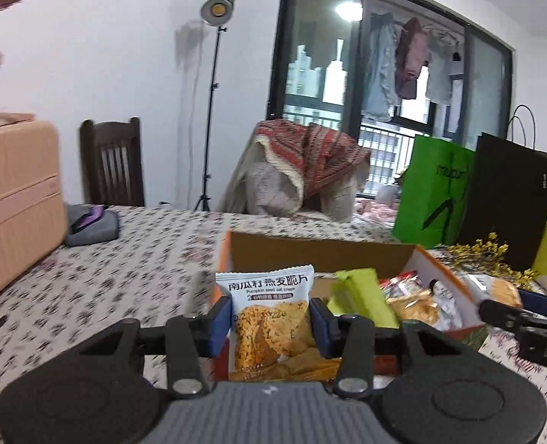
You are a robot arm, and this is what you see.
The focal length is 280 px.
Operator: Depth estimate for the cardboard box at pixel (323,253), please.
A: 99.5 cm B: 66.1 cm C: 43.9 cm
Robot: C
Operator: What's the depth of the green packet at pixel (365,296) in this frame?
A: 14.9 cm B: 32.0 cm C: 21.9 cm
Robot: B
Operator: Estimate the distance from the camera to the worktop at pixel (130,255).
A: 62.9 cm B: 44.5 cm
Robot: B
